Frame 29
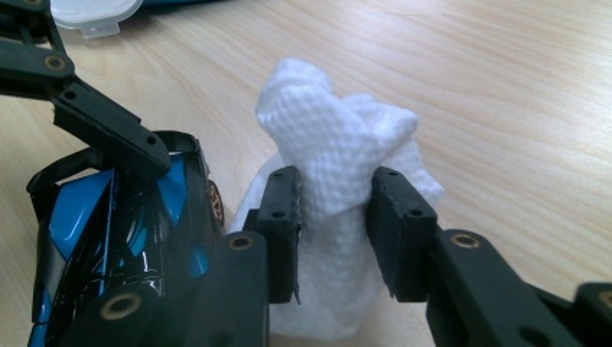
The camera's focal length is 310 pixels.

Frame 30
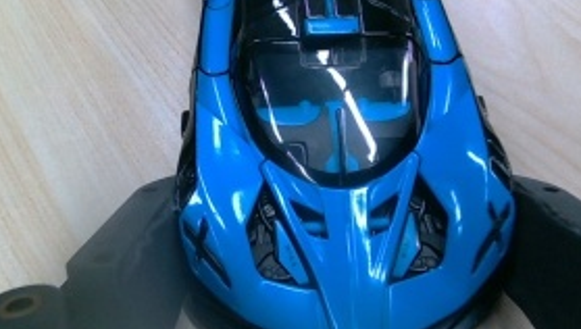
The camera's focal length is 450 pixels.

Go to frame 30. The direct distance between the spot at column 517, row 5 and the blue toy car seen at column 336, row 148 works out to 108 millimeters.
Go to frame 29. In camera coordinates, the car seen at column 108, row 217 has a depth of 115 millimeters.
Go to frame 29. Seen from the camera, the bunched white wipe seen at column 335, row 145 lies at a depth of 91 millimeters.
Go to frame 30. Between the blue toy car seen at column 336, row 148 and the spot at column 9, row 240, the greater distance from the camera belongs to the spot at column 9, row 240.
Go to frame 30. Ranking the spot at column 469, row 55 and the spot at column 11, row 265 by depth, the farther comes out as the spot at column 469, row 55.
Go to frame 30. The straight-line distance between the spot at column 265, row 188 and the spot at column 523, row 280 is 48 millimeters.
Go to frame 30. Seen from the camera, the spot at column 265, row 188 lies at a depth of 79 millimeters.
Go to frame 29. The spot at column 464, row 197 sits 142 millimeters from the camera.
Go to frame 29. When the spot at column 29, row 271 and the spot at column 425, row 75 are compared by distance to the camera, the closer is the spot at column 29, row 271.
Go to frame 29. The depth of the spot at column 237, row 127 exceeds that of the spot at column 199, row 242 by 61 millimeters.
